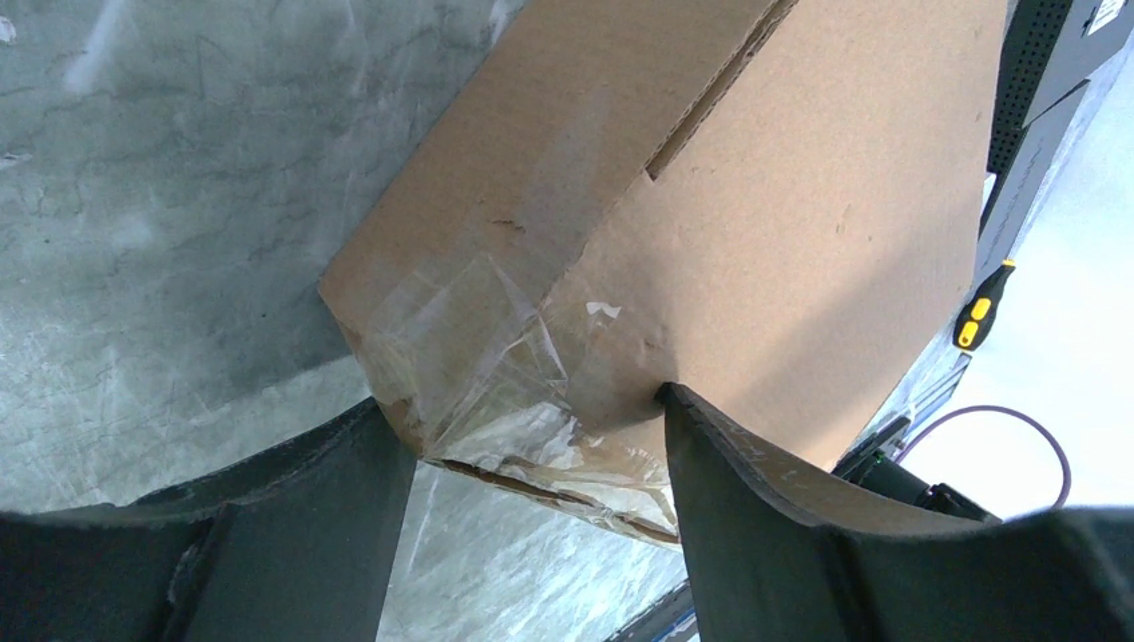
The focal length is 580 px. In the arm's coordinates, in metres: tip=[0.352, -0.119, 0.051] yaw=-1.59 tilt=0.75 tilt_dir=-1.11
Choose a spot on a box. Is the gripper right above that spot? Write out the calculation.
Box: pixel (678, 207)
Spot straight below the gripper: (541, 392)
Error right in the picture ≈ 0.015 m
Error up in the picture ≈ 0.054 m
Picture right, in the arm's axes = (cos(yaw), sin(yaw)) = (cos(-1.59), sin(-1.59)) = (-0.019, -1.000)
Picture up, in the arm's axes = (-sin(yaw), cos(yaw)) = (1.000, -0.019)
Move = error right × picture right + error up × picture up = 0.015 × (-0.019, -1.000) + 0.054 × (1.000, -0.019) = (0.054, -0.016) m
New position = tip + move = (0.352, -0.119) + (0.054, -0.016) = (0.406, -0.135) m
Distance to move = √(0.054² + (-0.016)²) = 0.056 m
Lined up (within 0.02 m)? 0.056 ≥ 0.02, so no
